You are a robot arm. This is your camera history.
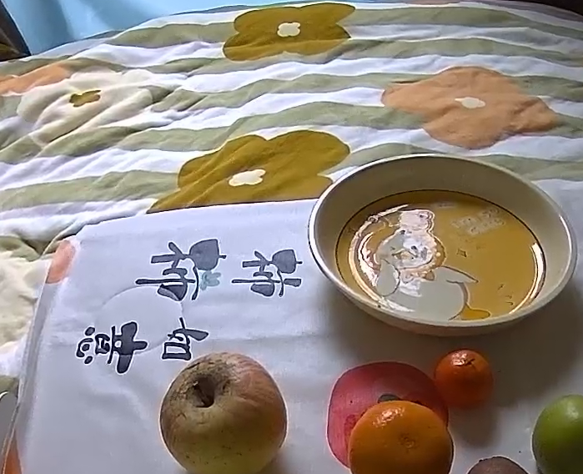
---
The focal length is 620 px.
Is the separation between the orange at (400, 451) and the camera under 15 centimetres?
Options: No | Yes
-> No
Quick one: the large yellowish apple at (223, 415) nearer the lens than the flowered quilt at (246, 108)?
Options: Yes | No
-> Yes
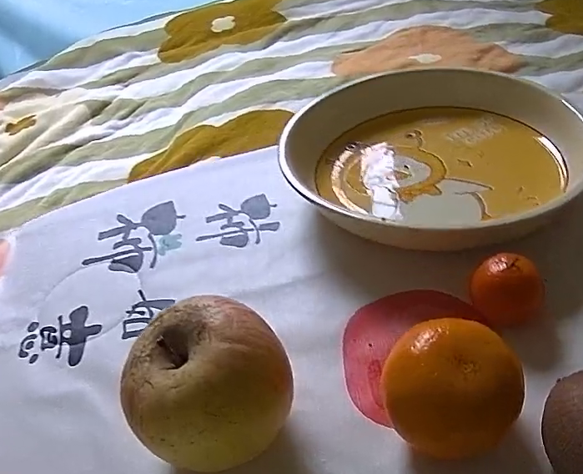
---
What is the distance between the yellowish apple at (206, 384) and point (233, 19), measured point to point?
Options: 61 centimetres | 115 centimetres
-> 115 centimetres
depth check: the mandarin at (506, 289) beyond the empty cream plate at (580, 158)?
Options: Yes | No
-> No
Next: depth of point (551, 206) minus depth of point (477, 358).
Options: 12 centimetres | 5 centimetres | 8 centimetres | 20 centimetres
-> 8 centimetres
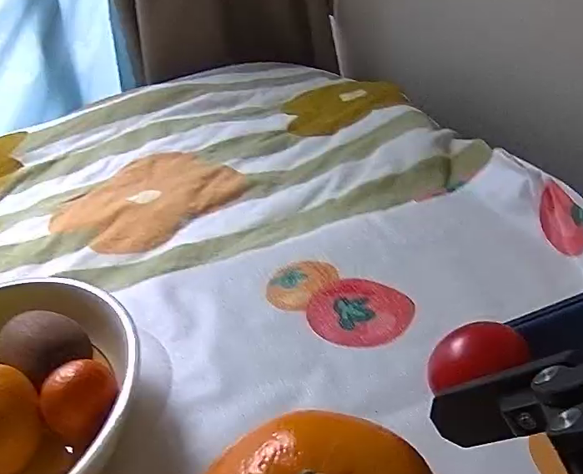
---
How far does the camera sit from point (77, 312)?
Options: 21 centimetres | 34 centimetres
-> 34 centimetres
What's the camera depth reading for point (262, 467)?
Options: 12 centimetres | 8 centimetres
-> 12 centimetres
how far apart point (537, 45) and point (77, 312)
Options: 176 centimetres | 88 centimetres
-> 88 centimetres
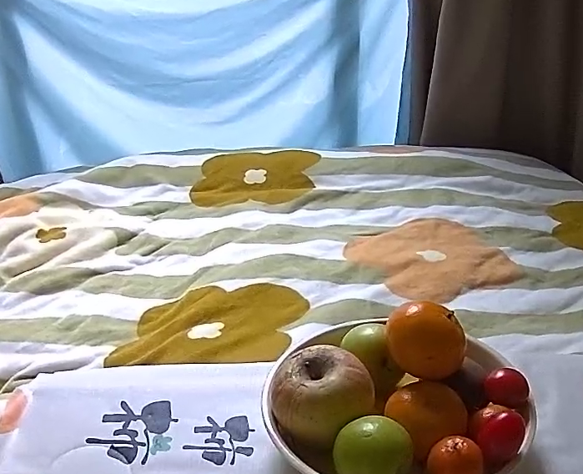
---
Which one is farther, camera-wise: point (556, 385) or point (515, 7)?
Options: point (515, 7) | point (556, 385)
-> point (515, 7)
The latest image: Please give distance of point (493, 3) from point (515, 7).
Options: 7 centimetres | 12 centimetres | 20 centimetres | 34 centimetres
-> 7 centimetres
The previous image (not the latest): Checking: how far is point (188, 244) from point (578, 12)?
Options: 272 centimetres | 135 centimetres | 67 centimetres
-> 67 centimetres
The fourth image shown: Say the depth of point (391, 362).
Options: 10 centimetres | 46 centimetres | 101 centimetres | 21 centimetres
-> 46 centimetres
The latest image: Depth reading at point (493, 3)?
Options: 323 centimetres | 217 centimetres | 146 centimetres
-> 146 centimetres
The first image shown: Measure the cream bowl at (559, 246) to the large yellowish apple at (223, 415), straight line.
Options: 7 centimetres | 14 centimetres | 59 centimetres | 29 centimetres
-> 29 centimetres
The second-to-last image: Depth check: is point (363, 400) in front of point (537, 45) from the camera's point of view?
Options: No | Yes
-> Yes
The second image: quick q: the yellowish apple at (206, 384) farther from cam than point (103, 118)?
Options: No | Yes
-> No
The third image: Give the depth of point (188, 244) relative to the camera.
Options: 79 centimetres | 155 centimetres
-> 79 centimetres
